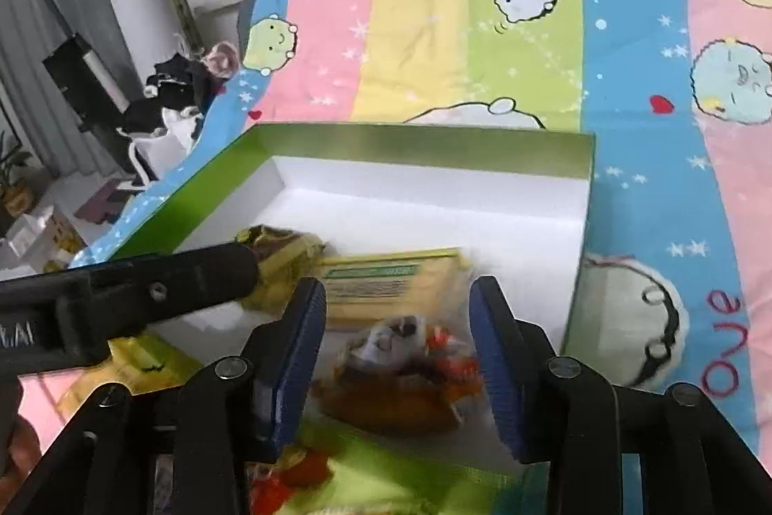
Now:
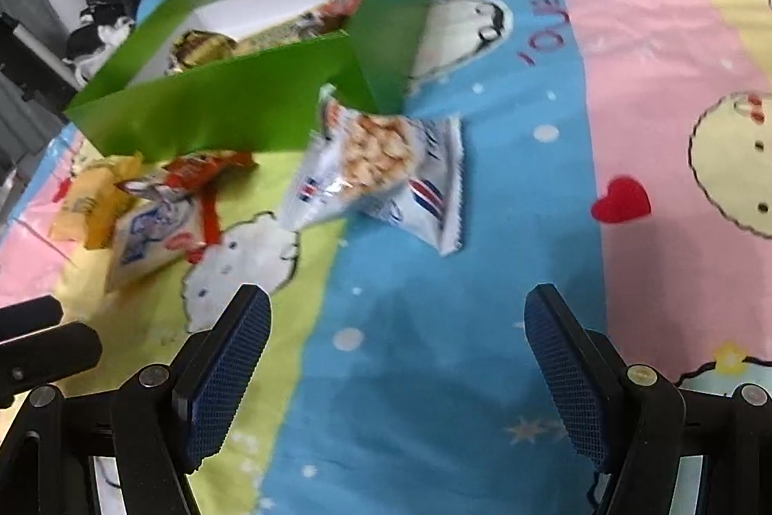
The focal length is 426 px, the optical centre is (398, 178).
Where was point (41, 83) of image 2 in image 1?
[102, 118]
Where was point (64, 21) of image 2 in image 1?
[136, 63]
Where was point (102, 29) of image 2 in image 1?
[166, 111]
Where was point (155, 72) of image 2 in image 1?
[211, 235]
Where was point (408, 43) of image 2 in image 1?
hidden
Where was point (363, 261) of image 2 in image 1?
out of view
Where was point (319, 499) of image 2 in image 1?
out of view
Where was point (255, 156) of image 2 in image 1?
[331, 461]
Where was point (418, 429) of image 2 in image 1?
out of view
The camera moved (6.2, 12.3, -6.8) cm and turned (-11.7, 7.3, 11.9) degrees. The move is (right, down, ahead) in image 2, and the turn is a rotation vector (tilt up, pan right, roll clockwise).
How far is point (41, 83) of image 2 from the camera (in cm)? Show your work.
Match in image 1: (102, 118)
Lens distortion: too large to triangulate
Depth by eye: about 97.3 cm
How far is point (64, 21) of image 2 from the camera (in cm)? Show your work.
Match in image 1: (136, 63)
Lens distortion: too large to triangulate
Depth by eye: about 85.6 cm
